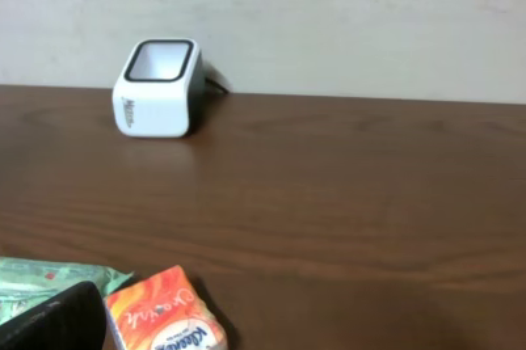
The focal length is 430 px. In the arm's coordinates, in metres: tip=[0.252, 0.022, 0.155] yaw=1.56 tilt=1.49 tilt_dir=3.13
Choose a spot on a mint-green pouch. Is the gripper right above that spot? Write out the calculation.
Mint-green pouch: at (0, 285)
Spot straight below the gripper: below the image
Gap right in the image ≈ -0.206 m
Gap up in the image ≈ 0.133 m
Image right, in the arm's axes = (cos(yaw), sin(yaw)) = (cos(1.56), sin(1.56)) = (0.011, 1.000)
Image up, in the arm's axes = (-sin(yaw), cos(yaw)) = (-1.000, 0.011)
Move = gap right · image right + gap up · image up = -0.206 · (0.011, 1.000) + 0.133 · (-1.000, 0.011) = (-0.135, -0.205) m
Goal = tip + move = (0.252, 0.022) + (-0.135, -0.205) = (0.117, -0.183) m
Distance to move = √((-0.135)² + (-0.205)²) = 0.245 m
Lined up (within 0.02 m)? 0.245 ≥ 0.02, so no
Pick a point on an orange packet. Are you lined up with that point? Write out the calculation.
Orange packet: at (169, 337)
Spot straight below the gripper: below the image
Gap right in the image ≈ -0.083 m
Gap up in the image ≈ 0.093 m
Image right, in the arm's axes = (cos(yaw), sin(yaw)) = (cos(1.56), sin(1.56)) = (0.011, 1.000)
Image up, in the arm's axes = (-sin(yaw), cos(yaw)) = (-1.000, 0.011)
Move = gap right · image right + gap up · image up = -0.083 · (0.011, 1.000) + 0.093 · (-1.000, 0.011) = (-0.094, -0.082) m
Goal = tip + move = (0.252, 0.022) + (-0.094, -0.082) = (0.158, -0.060) m
Distance to move = √((-0.094)² + (-0.082)²) = 0.125 m
Lined up (within 0.02 m)? 0.125 ≥ 0.02, so no
